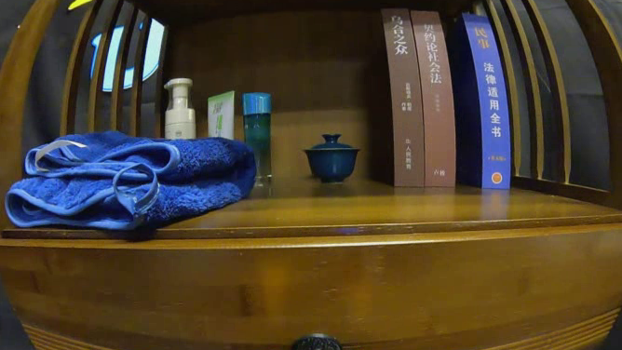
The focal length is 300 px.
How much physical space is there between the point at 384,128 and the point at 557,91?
0.289 meters

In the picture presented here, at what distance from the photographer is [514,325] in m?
0.126

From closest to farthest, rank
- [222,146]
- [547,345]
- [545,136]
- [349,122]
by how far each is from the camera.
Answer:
[547,345], [222,146], [545,136], [349,122]

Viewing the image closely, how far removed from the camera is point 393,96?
331 millimetres

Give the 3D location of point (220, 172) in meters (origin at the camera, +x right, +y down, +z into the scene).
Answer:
(-0.071, -0.004, 0.233)

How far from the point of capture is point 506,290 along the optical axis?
12.8 cm

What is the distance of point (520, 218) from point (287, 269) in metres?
0.139

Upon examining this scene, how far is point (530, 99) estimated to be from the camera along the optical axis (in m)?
0.291

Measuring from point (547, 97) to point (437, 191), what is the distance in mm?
200

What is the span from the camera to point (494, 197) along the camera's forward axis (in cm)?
23.5

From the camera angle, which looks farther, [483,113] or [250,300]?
[483,113]

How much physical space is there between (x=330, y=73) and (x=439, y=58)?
205 millimetres

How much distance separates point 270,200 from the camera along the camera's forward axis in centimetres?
25.0

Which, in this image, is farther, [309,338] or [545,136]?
[545,136]

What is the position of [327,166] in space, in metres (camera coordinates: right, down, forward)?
(0.020, -0.013, 0.378)

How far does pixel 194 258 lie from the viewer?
13.4cm

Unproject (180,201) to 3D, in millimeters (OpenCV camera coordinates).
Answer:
(-77, 15, 168)

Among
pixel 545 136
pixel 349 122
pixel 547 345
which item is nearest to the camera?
pixel 547 345

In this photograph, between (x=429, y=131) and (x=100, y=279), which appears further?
(x=429, y=131)

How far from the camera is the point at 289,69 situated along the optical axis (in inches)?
19.13

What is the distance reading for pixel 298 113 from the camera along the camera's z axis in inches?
19.26

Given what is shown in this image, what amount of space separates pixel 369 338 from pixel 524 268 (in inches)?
3.76

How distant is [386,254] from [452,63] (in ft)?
1.134
